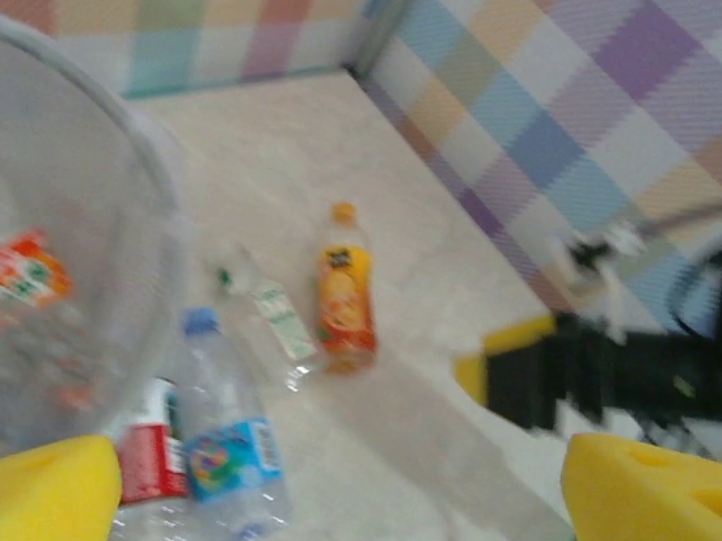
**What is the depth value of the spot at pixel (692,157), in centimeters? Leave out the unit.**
64.6

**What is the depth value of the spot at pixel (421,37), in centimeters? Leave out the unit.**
83.5

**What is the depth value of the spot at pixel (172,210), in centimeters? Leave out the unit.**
22.3

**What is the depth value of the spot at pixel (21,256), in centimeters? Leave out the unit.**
27.6

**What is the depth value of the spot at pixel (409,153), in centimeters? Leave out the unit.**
81.8

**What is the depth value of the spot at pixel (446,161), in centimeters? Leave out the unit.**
88.6

